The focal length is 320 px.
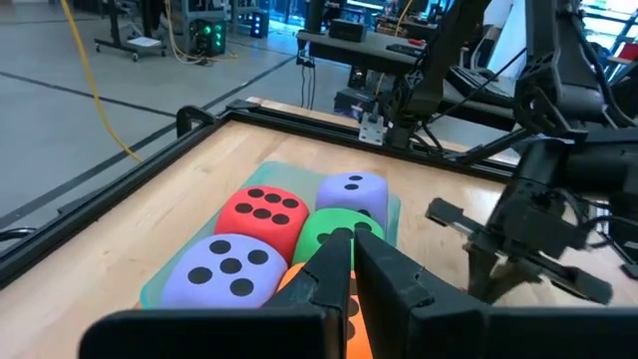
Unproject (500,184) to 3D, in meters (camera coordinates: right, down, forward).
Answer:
(0.370, 0.004, 0.662)

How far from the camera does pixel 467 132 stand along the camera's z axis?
961mm

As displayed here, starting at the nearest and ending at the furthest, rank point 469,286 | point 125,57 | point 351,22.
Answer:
point 469,286, point 351,22, point 125,57

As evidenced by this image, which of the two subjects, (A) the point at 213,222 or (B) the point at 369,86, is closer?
(A) the point at 213,222

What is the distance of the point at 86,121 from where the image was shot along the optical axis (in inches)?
90.26

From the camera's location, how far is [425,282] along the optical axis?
68mm

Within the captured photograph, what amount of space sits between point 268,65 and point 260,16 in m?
1.24

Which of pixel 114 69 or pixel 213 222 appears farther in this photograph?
pixel 114 69

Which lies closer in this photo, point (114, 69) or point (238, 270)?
point (238, 270)

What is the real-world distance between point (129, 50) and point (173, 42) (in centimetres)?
51.4

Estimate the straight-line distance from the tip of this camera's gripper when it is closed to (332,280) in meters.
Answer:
0.04

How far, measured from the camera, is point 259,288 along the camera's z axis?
24.1 cm

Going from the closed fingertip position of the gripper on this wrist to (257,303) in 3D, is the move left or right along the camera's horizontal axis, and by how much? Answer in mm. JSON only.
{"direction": "left", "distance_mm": 56}

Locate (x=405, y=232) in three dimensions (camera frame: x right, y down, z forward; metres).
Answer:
(0.121, 0.072, 0.467)

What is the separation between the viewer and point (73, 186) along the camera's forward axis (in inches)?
65.91

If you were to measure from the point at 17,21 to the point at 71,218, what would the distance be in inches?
227.10

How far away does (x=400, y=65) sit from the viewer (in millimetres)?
1000

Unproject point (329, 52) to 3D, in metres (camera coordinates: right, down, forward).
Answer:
(0.026, -0.430, 1.060)

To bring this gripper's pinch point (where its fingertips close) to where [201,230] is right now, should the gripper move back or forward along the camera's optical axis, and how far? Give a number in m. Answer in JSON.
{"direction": "forward", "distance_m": 0.193}

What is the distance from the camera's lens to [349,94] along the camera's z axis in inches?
133.28

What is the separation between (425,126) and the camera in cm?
65.1

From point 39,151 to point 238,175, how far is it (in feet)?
6.78

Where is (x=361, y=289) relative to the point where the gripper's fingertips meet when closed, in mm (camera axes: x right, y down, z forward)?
(2, 12, -15)

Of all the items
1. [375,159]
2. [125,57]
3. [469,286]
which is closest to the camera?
[469,286]

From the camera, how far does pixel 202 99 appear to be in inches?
119.55

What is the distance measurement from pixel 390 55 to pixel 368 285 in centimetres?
102.6

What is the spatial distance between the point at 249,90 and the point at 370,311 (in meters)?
3.64
